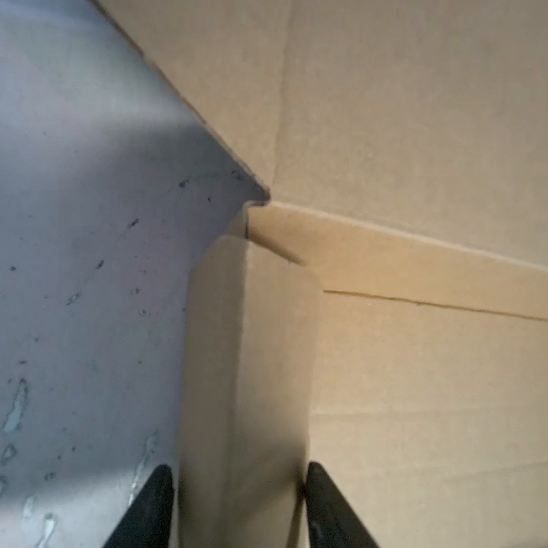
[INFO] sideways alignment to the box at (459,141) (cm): 6.0 to the right
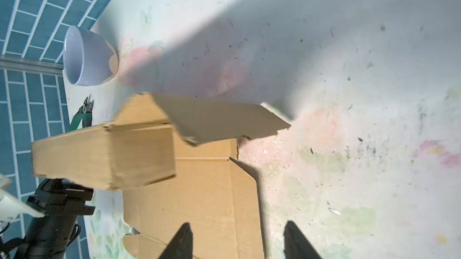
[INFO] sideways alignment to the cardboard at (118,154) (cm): 8.7 to the left
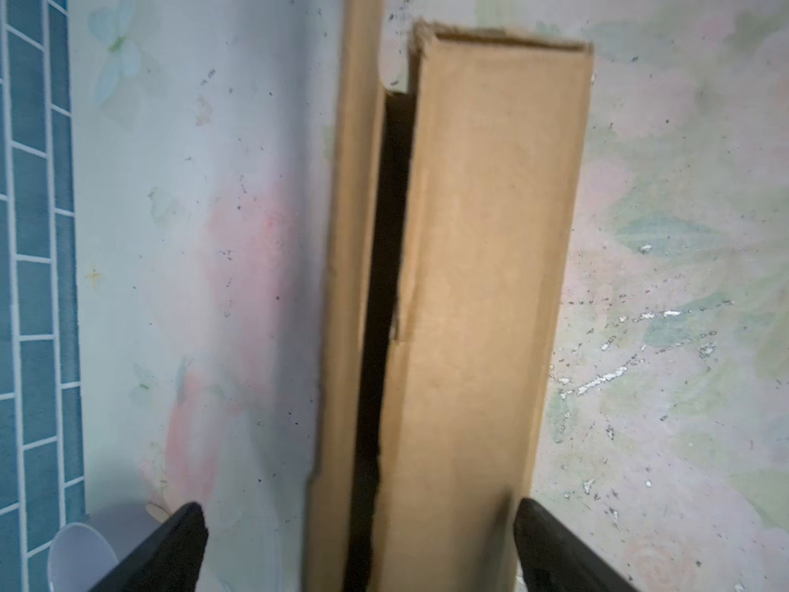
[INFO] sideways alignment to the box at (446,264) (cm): 2.6 to the right
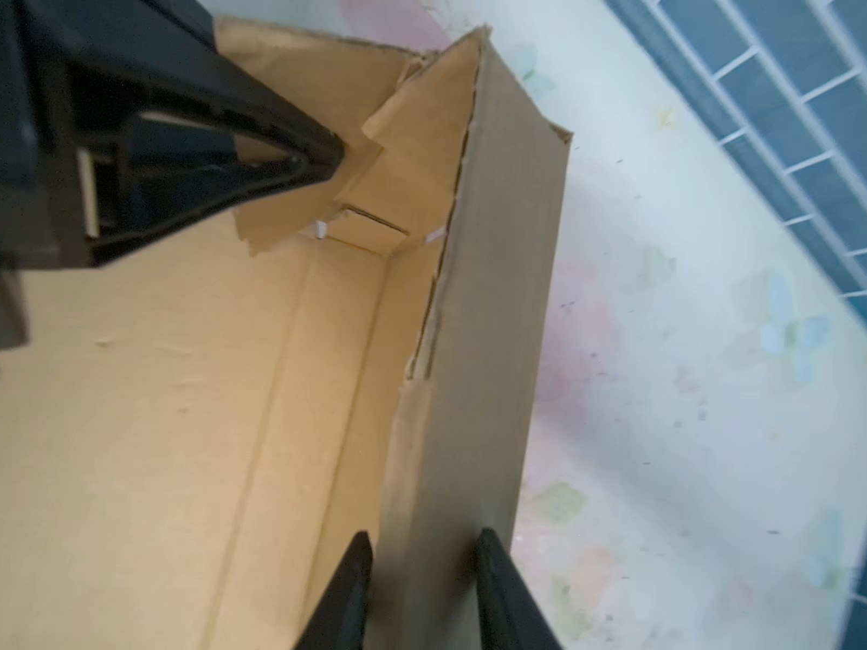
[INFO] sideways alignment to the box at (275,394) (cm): 8.5 to the left
